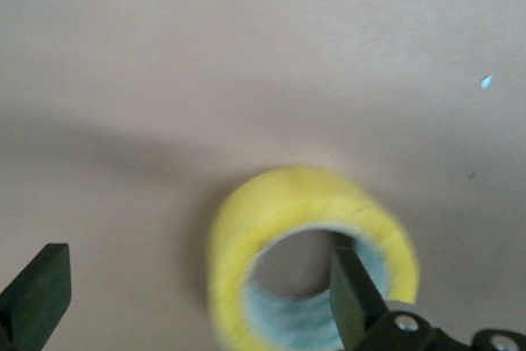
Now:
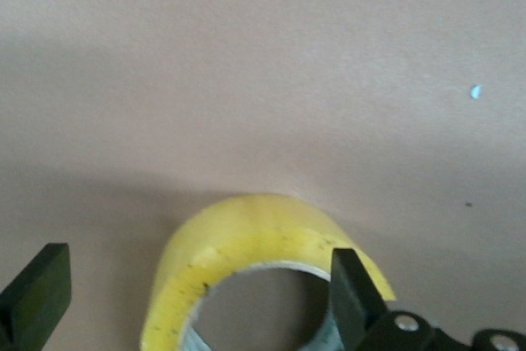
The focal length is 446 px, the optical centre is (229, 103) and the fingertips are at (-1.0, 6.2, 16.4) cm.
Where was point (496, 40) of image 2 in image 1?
[505, 38]
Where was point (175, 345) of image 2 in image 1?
[237, 288]
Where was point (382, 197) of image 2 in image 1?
[401, 169]
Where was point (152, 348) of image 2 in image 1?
[219, 289]
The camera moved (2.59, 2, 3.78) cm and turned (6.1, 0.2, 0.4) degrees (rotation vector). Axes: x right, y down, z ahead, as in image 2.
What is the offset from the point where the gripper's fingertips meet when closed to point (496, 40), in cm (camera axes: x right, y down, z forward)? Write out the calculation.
Match in image 1: (505, 38)
Lens distortion: small
Corrected for the turn = (505, 38) rotated by (-6.1, -0.2, -0.4) degrees = (500, 84)
Shift in y = 84 − 40 = 44 px
Pixels from centre = 84 − 103 = -19 px
Depth = (focal length × move down − pixels from centre × move ahead) / shift = (446 × 2 − (-19) × 3.78) / 44 = (892 − (-71.82)) / 44 = 963.82 / 44 = 21.9 cm
Right of the camera ≈ 13.3 cm
Down from the camera ≈ -3.1 cm
Offset = (right, down, depth) − fingertips = (13.3, -3.1, 21.9) − (-1.0, 6.2, 16.4) = (14.3, -9.3, 5.5) cm
Between the fingers? no
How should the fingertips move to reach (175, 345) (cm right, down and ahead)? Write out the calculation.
Match in image 1: (237, 288)
Lens distortion: small
Corrected for the turn = (237, 288) rotated by (-6.1, -0.2, -0.4) degrees = (237, 346)
Shift in x = 237 − 175 = 62 px
Pixels from centre = 237 − 229 = 8 px
Depth = (focal length × move right − pixels from centre × move ahead) / shift = (446 × 2.59 − 8 × 3.78) / 62 = (1155.14 − 30.24) / 62 = 1124.9 / 62 = 18.1 cm
Right of the camera = (x − centre x) × depth / focal length = (175 − 229) × 18.1 / 446 = -2.2 cm
Down from the camera = (y − centre y) × depth / focal length = (345 − 103) × 18.1 / 446 = 9.8 cm
Offset = (right, down, depth) − fingertips = (-2.2, 9.8, 18.1) − (-1.0, 6.2, 16.4) = (-1.2, 3.6, 1.7) cm
Between the fingers? no
